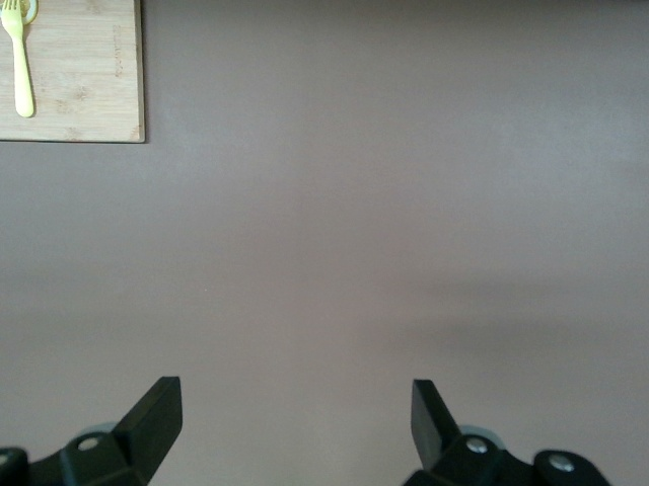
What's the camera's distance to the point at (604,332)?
607 millimeters
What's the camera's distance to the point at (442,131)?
567 millimeters
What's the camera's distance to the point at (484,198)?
581 millimeters
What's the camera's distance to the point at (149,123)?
571 millimeters
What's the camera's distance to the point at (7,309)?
614 millimeters
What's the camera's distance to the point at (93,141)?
568 millimeters
